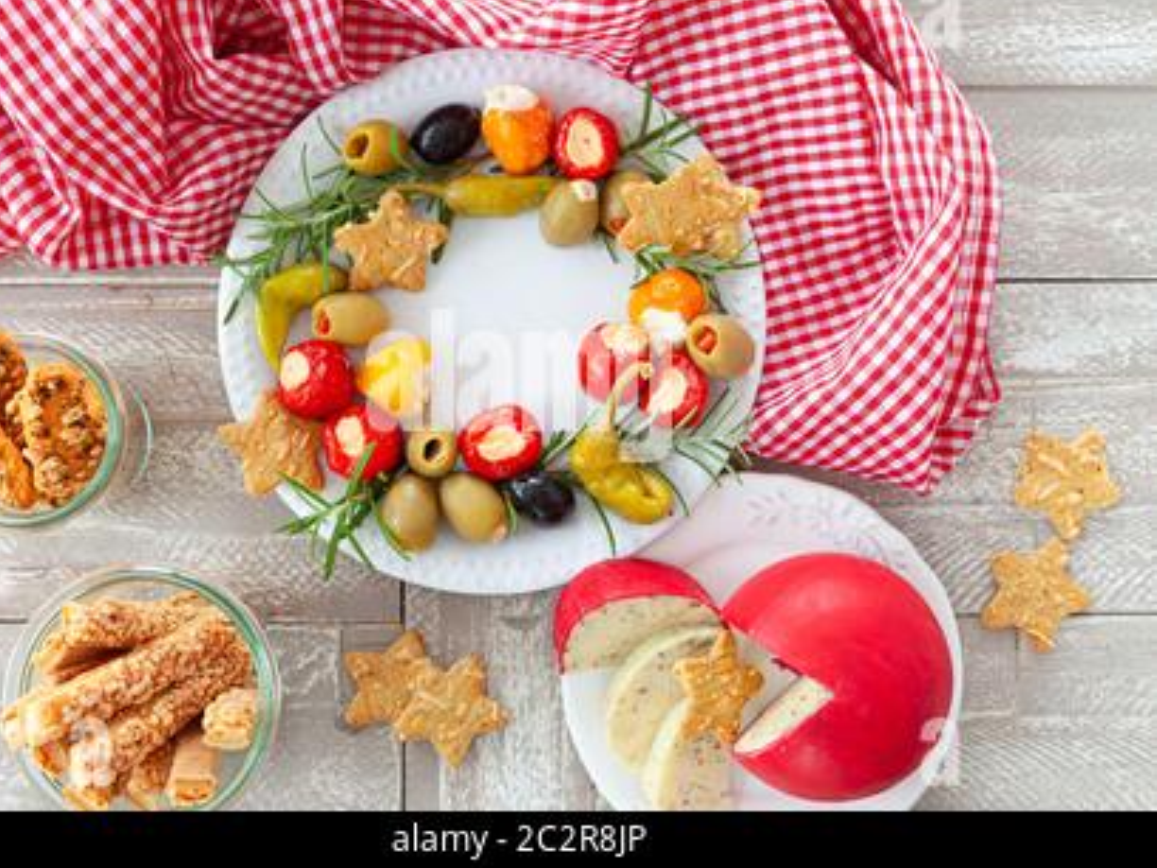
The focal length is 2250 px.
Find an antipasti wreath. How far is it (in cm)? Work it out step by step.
Pixel: (392, 381)
Opposite edges: (222, 432), (755, 205)
Size in the image = sqrt((755 - 222)**2 + (432 - 205)**2) = 579 px
Actual size ~ 24.7 cm
Depth = focal length * actual size / size in the image = 2250 * 24.7 / 579 = 96.0 cm
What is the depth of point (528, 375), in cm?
98.5
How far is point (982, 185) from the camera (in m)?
0.979
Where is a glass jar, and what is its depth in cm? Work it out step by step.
Pixel: (151, 591)
Opposite edges: (32, 619), (279, 713)
Size in the image = sqrt((279 - 32)**2 + (713 - 619)**2) = 264 px
Actual size ~ 11.2 cm
Depth = focal length * actual size / size in the image = 2250 * 11.2 / 264 = 95.5 cm
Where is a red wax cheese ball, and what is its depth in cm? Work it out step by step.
Pixel: (843, 676)
Opposite edges: (829, 554), (857, 798)
Size in the image = sqrt((857 - 829)**2 + (798 - 554)**2) = 246 px
Actual size ~ 10.1 cm
Depth = focal length * actual size / size in the image = 2250 * 10.1 / 246 = 92.4 cm
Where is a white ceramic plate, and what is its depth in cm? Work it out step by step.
Pixel: (486, 304)
Opposite edges: (423, 60), (560, 582)
Size in the image = sqrt((560 - 423)**2 + (582 - 60)**2) = 540 px
Actual size ~ 23.5 cm
Depth = focal length * actual size / size in the image = 2250 * 23.5 / 540 = 97.9 cm
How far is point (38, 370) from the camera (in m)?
0.955
